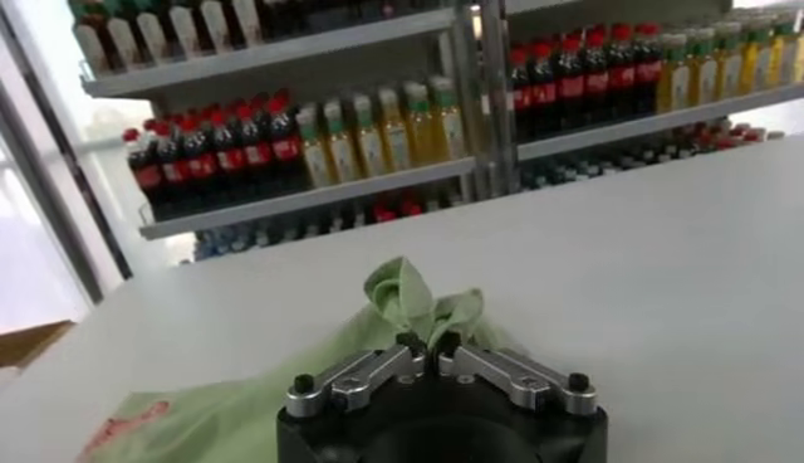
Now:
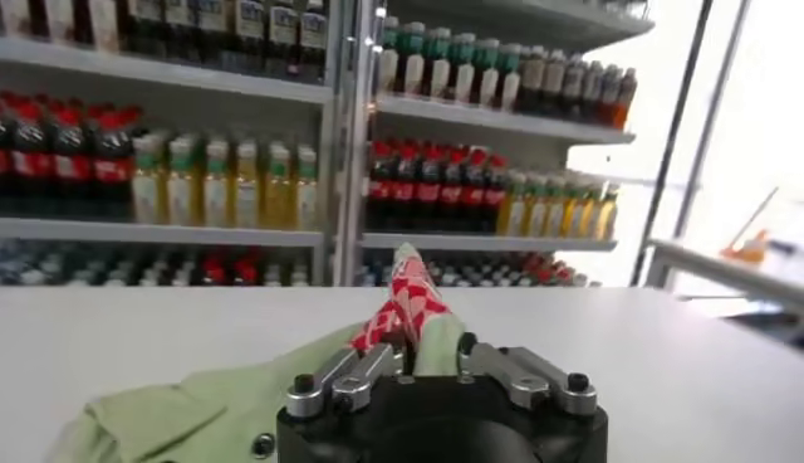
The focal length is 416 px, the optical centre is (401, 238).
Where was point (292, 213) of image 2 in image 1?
[440, 145]
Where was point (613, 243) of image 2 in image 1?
out of view
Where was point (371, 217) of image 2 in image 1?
[520, 128]
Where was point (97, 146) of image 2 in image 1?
[271, 130]
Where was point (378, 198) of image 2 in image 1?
[521, 107]
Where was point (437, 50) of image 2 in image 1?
out of view
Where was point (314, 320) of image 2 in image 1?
[528, 221]
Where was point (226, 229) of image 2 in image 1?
[385, 176]
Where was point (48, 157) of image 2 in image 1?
[241, 150]
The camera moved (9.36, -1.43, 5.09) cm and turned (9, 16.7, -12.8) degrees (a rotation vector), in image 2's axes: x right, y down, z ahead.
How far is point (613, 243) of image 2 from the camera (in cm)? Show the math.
Same point in image 1: out of view, so can't triangulate
Depth by eye ≈ 138.8 cm
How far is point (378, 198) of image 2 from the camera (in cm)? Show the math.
Same point in image 1: (521, 107)
Lens distortion: small
Without the rotation = (521, 107) rotated by (-9, -16.7, 12.8) degrees = (412, 194)
Shift in x = 412 - 378 = 34 px
Pixels from centre = 412 - 401 = 11 px
Depth = (focal length × move right - pixels from centre × move ahead) / shift = (416 × 9.36 - 11 × 5.09) / 34 = (3893.76 - 55.99) / 34 = 3837.77 / 34 = 112.9 cm
